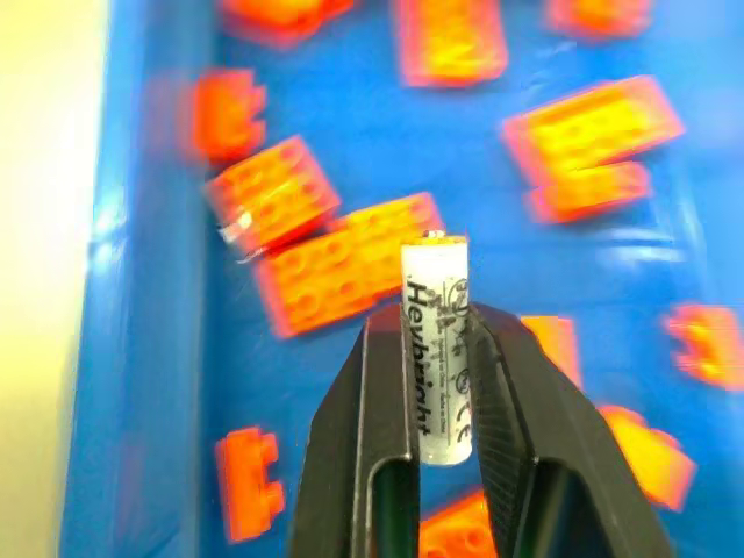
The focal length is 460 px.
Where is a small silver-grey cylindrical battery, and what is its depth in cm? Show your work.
Location: (436, 350)
Edge pixels: (434, 235), (440, 465)
Span in pixels = sqrt((440 - 434)^2 + (465 - 235)^2) = 230 px
True span ≈ 4.8 cm
Distance from the camera = focal length * true span / span in pixels = 460 * 4.8 / 230 = 9.6 cm
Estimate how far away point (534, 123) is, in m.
0.169
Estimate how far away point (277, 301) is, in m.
0.145
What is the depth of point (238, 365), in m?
0.142
